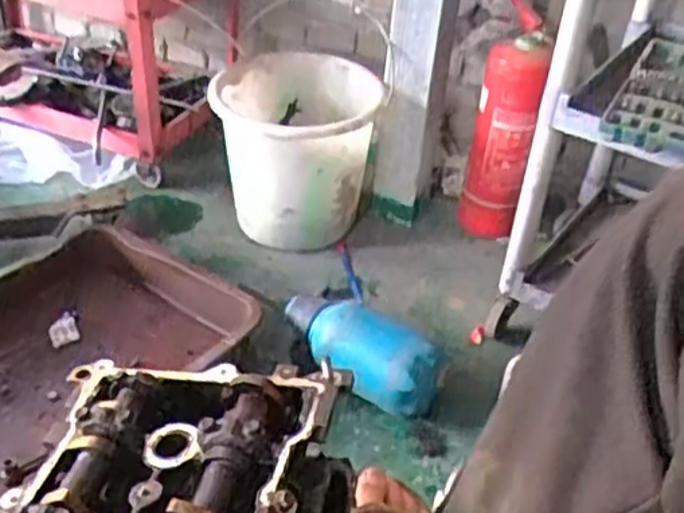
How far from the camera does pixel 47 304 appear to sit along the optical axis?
1461 millimetres

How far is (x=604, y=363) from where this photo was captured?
0.440 m

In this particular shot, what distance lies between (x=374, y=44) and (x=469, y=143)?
1.202ft

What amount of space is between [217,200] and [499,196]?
69.3 cm

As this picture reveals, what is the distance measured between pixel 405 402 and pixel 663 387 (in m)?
0.934

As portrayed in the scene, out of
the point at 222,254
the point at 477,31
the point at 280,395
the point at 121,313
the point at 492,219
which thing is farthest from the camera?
the point at 492,219

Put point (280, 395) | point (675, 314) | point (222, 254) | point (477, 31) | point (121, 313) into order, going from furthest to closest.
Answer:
point (477, 31) > point (222, 254) > point (121, 313) > point (280, 395) > point (675, 314)

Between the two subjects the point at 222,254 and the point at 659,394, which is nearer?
the point at 659,394

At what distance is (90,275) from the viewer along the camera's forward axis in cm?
151.7

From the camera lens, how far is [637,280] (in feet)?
1.372

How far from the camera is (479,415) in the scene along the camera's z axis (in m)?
1.414

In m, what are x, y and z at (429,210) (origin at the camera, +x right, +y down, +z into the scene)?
(0.221, -0.118, 2.080)

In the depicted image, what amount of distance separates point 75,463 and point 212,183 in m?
1.611

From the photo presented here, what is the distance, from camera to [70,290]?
4.895ft

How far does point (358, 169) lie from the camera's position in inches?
68.27

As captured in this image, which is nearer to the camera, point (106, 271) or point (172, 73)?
point (106, 271)

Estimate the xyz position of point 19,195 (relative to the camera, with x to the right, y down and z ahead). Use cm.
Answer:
(-72.5, -13.8, 179.7)

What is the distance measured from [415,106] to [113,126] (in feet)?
2.230

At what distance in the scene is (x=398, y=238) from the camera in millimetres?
1877

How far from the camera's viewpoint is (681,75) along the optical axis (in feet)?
4.900

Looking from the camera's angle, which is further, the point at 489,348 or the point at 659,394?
the point at 489,348

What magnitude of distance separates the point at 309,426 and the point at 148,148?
4.290 feet

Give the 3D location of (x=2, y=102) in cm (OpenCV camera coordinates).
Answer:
(-77.6, -35.1, 182.3)
